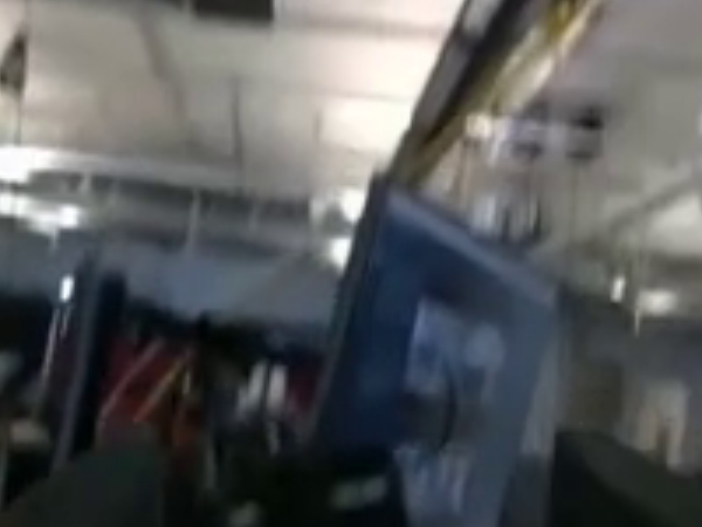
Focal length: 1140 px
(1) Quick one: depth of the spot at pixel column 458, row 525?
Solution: 1.657 m
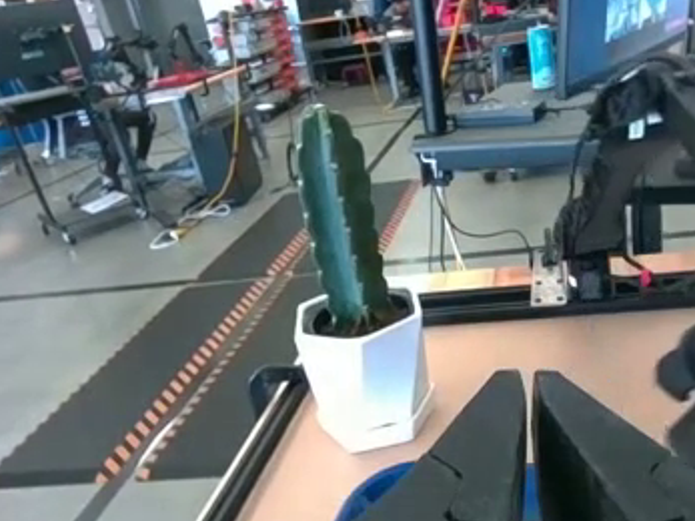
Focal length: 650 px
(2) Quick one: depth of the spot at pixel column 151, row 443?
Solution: 2.525 m
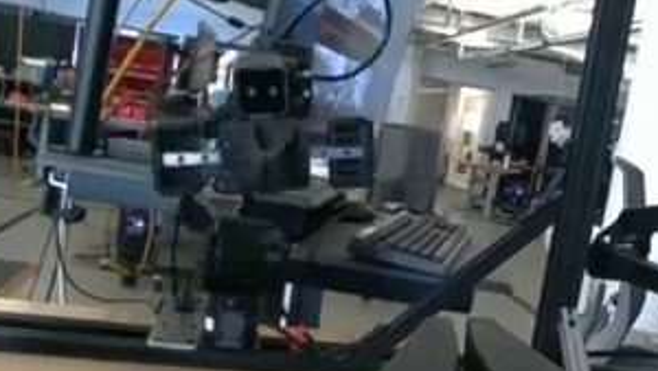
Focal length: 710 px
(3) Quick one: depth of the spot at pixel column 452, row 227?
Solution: 1.559 m
